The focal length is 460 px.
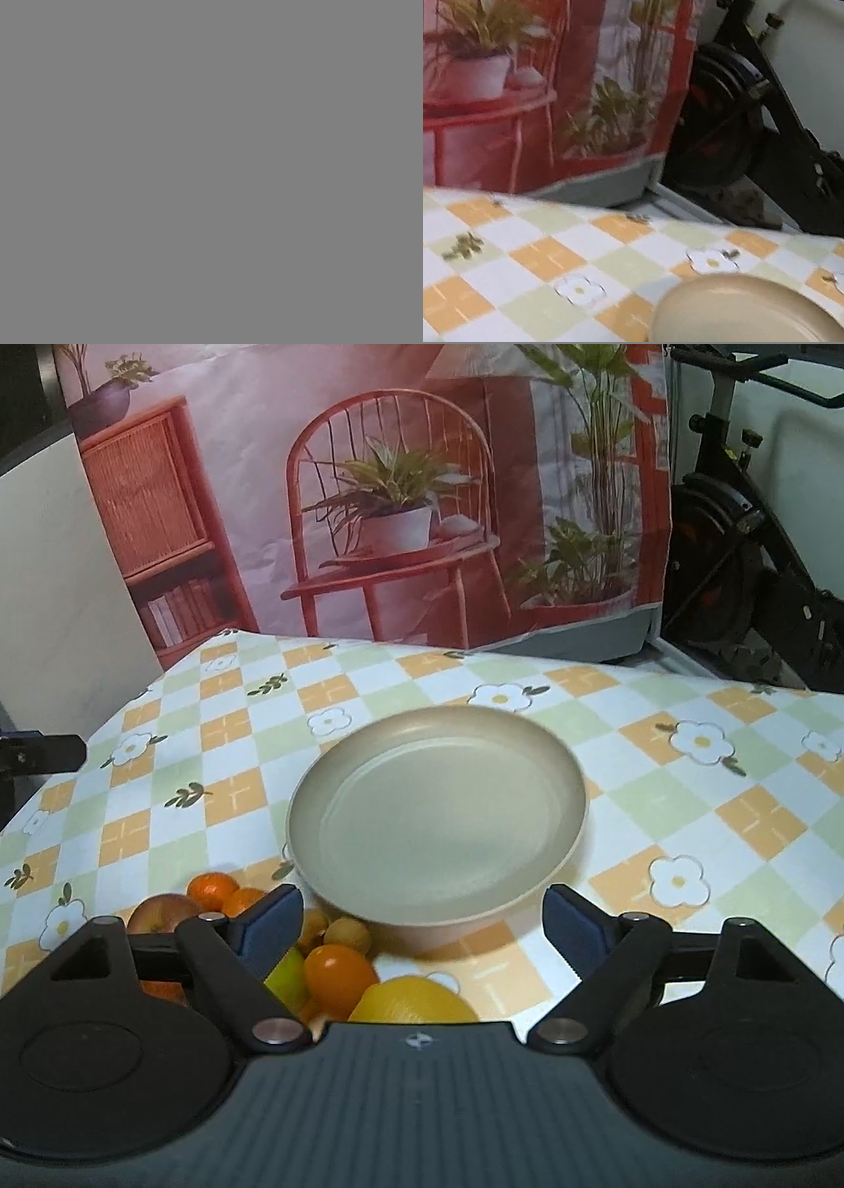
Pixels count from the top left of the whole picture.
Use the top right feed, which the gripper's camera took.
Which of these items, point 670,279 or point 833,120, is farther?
point 833,120

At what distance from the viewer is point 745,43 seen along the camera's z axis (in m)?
1.345

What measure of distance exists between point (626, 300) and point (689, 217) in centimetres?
110.0

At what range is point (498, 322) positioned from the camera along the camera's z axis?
338 mm

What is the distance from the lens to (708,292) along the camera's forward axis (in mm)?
403

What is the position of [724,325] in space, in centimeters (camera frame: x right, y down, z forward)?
(8.1, 13.1, 38.0)

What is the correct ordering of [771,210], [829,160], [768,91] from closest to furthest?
[829,160], [768,91], [771,210]

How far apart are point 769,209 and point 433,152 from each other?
104.9 cm

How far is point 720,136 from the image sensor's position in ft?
4.757

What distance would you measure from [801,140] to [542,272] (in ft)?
2.895

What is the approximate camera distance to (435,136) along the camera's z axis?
82.0 cm

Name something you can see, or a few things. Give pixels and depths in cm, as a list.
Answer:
- exercise bike (833, 192): 125.1 cm

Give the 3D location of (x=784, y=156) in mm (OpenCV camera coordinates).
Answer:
(454, -56, 1354)

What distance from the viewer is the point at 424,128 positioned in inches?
31.29

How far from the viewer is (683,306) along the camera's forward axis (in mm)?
377

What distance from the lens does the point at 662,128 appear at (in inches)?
55.00

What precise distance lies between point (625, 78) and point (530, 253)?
0.822m

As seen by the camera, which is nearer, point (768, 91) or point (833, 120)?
point (768, 91)
